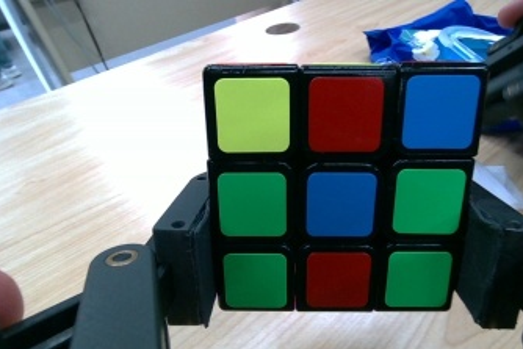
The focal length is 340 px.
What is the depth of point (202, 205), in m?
0.083
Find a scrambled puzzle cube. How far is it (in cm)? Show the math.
Position in the image: (342, 141)
Edge pixels: (209, 188), (466, 186)
Span in the image = sqrt((466 - 209)**2 + (188 - 186)**2) = 257 px
Physical span ~ 6.1 cm
Distance from the camera = focal length * physical span / span in the image = 340 * 6.1 / 257 = 8.1 cm
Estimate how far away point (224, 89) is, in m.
0.075
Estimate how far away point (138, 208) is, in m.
0.231
